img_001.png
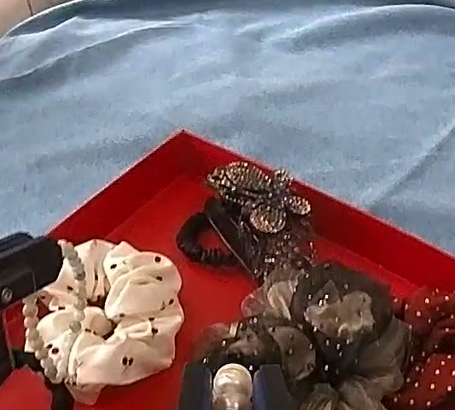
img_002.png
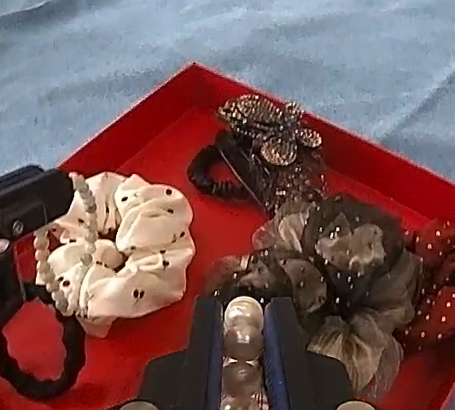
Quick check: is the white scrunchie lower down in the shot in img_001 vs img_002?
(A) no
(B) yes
B
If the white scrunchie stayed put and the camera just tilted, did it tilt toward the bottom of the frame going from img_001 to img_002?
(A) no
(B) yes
B
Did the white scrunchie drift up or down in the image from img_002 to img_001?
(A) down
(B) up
A
